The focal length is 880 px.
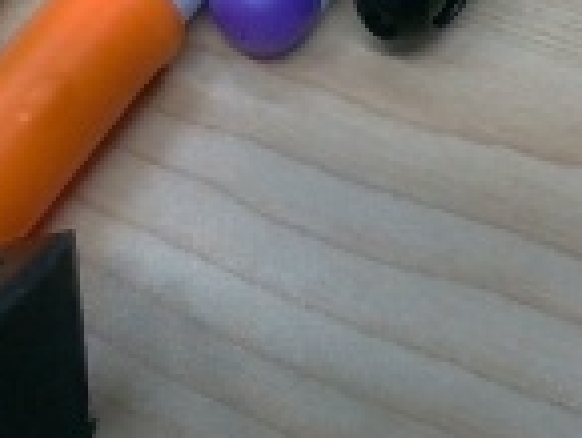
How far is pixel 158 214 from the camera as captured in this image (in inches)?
4.63

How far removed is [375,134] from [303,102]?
12 millimetres

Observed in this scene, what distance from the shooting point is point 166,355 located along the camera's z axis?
108mm

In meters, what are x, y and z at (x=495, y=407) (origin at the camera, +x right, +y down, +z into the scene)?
(0.024, 0.022, 0.102)

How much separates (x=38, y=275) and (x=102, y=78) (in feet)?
0.130

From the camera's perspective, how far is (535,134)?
0.394 feet

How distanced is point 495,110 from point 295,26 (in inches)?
1.20

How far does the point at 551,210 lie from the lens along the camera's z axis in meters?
0.114

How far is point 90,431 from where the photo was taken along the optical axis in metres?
0.103

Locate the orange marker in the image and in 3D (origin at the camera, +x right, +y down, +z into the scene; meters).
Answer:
(34, 118), at (-0.031, -0.012, 0.109)

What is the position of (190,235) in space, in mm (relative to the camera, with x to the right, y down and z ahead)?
(-13, 2, 116)

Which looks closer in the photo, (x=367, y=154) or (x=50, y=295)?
(x=50, y=295)

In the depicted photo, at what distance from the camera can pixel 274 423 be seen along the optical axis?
10.3cm

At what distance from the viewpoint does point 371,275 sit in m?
0.111

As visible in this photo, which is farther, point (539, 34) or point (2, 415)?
point (539, 34)

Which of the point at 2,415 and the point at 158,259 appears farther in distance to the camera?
the point at 158,259

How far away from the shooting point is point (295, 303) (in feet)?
0.361
